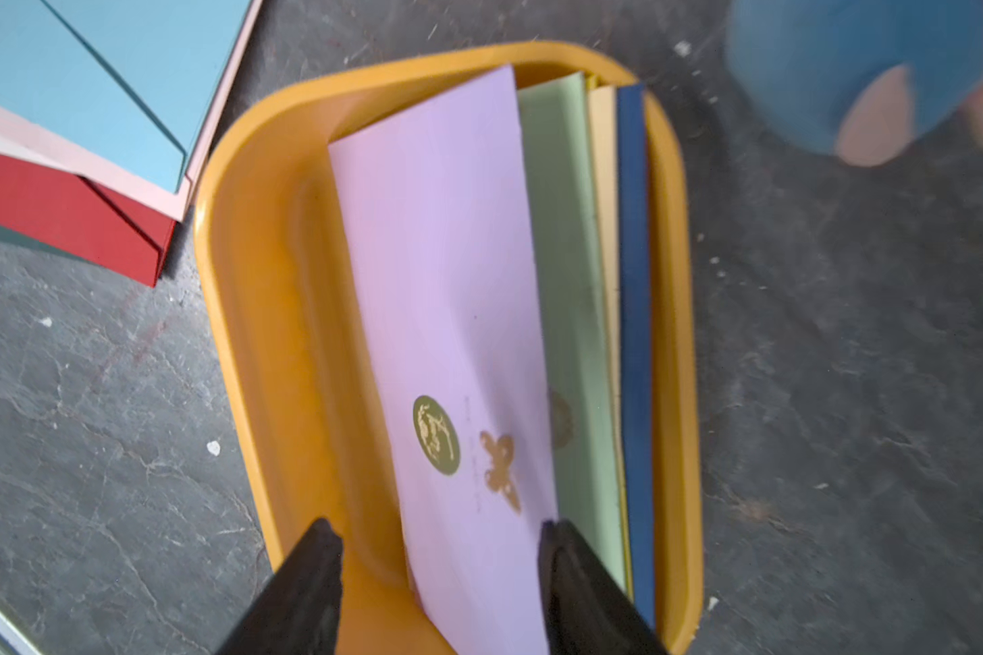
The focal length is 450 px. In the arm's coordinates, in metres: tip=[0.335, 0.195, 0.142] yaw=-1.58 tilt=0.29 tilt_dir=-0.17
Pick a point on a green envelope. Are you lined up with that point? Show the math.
Green envelope: pixel (554, 104)
Spot straight below the gripper: (441, 397)
Error right in the image ≈ 0.034 m
Error up in the image ≈ 0.093 m
Image right, in the arm's axes = (cos(yaw), sin(yaw)) = (cos(-1.58), sin(-1.58)) = (-0.009, -1.000)
Image up, in the arm's axes = (-sin(yaw), cos(yaw)) = (1.000, -0.009)
Move = error right · image right + error up · image up = 0.034 · (-0.009, -1.000) + 0.093 · (1.000, -0.009) = (0.093, -0.035) m
Target = tip + move = (0.335, 0.195) + (0.093, -0.035) = (0.428, 0.160) m
Distance to move = √(0.093² + (-0.035)²) = 0.099 m
Lined up (within 0.02 m)? 0.099 ≥ 0.02, so no
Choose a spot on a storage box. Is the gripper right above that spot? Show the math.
Storage box: pixel (289, 135)
Spot straight below the gripper: (441, 397)
Error right in the image ≈ -0.054 m
Error up in the image ≈ 0.086 m
Image right, in the arm's axes = (cos(yaw), sin(yaw)) = (cos(-1.58), sin(-1.58)) = (-0.009, -1.000)
Image up, in the arm's axes = (-sin(yaw), cos(yaw)) = (1.000, -0.009)
Move = error right · image right + error up · image up = -0.054 · (-0.009, -1.000) + 0.086 · (1.000, -0.009) = (0.086, 0.053) m
Target = tip + move = (0.335, 0.195) + (0.086, 0.053) = (0.421, 0.248) m
Distance to move = √(0.086² + 0.053²) = 0.101 m
Lined up (within 0.02 m)? 0.101 ≥ 0.02, so no
